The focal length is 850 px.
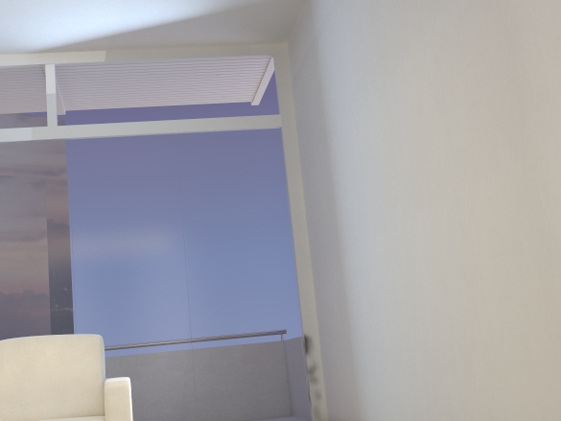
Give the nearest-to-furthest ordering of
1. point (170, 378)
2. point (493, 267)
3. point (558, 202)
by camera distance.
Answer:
point (558, 202), point (493, 267), point (170, 378)

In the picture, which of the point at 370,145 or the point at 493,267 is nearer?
the point at 493,267

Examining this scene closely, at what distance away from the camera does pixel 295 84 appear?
7.97 m

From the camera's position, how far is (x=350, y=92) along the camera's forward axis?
20.0 feet

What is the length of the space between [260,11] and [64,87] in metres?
2.42

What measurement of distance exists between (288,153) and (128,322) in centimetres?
214

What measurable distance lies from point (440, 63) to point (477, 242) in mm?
950

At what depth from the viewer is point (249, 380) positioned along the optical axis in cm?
764

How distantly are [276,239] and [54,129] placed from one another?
2.28 meters

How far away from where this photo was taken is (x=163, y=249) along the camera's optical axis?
7.73 metres

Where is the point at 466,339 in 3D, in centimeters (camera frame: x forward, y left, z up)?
(433, -93, -64)

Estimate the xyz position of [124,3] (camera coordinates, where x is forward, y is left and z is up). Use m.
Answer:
(6.96, 1.30, 1.72)

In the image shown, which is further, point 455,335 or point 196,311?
point 196,311

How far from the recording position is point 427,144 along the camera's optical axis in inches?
183

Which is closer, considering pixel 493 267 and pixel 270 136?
pixel 493 267

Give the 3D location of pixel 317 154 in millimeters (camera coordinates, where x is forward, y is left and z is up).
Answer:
(7274, -320, 478)

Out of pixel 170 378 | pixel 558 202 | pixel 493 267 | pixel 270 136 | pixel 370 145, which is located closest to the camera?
pixel 558 202

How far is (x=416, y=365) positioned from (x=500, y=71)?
2.10 m

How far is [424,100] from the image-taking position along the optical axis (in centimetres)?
464

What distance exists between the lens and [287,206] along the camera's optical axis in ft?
26.2

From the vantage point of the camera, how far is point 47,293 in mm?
7495

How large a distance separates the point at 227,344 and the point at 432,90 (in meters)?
3.87

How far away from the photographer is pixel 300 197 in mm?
7997
